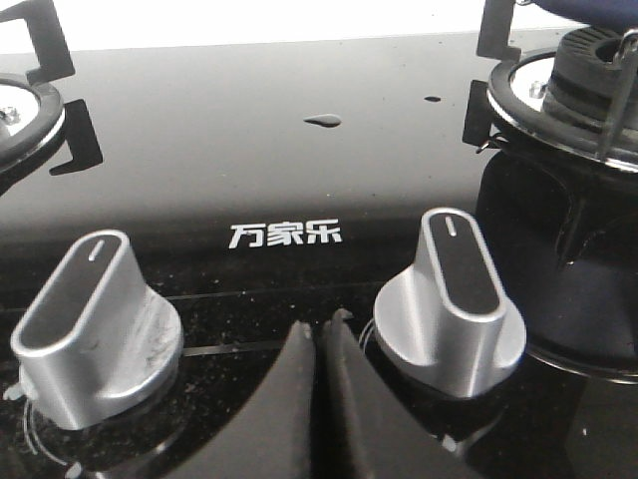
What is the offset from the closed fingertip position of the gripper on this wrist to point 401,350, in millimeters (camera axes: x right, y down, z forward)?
(22, 2, 14)

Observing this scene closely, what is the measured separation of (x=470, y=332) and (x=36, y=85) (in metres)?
0.316

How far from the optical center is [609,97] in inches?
9.73

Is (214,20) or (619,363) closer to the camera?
(619,363)

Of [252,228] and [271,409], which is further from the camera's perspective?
[252,228]

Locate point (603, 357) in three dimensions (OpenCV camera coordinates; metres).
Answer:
(0.087, 0.042, 0.151)

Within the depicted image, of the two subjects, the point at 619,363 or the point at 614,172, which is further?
the point at 614,172

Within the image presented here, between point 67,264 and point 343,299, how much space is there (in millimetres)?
87

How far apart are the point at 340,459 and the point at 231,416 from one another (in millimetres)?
71

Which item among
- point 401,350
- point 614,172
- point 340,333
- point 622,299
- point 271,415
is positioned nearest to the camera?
point 271,415

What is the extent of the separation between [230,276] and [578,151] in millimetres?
178

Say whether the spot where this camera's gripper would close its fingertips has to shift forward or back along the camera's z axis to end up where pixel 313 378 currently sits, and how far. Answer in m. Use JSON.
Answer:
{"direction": "back", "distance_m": 0.027}

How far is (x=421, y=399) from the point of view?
13.4 cm

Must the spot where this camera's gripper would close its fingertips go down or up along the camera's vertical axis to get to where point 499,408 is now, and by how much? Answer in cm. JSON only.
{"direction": "down", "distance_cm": 2.0}

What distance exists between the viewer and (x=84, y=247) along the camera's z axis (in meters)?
0.133

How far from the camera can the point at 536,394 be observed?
0.465 feet

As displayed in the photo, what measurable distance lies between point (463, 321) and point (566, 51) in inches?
8.66

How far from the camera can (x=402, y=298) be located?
5.56 inches

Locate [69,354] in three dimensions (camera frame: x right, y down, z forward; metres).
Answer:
(-0.055, 0.030, 0.109)

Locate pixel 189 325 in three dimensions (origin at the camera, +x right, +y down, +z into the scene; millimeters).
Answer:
(-43, 35, 165)

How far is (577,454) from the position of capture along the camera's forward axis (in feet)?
0.417

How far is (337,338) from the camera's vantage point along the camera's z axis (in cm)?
10.3

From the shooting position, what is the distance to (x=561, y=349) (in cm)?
15.4

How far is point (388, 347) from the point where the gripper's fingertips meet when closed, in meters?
0.025

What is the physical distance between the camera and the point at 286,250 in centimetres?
19.5

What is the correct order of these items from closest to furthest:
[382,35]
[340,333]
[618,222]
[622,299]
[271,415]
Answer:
[271,415] < [340,333] < [622,299] < [618,222] < [382,35]

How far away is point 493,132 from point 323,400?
0.213m
